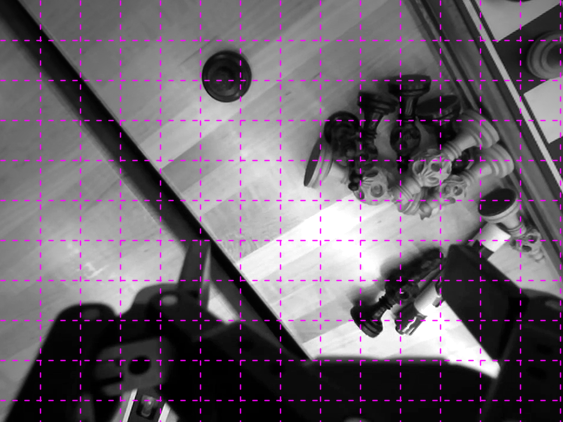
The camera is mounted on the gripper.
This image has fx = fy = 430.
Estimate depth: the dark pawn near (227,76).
Roughly 31.0 centimeters.

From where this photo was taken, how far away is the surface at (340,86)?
Roughly 31.9 centimeters.

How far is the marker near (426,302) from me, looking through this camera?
Roughly 36.3 centimeters.

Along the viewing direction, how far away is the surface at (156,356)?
Roughly 11.0 centimeters.

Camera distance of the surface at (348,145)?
Roughly 29.7 centimeters.

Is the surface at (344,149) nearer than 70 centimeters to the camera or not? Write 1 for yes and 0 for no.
1

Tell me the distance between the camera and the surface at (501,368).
Roughly 8.9 centimeters.

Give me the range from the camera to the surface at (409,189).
Roughly 30.5 centimeters.

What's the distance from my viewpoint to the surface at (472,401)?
Roughly 8.6 centimeters.

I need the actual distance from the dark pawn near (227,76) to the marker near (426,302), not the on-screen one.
Roughly 24.0 centimeters.

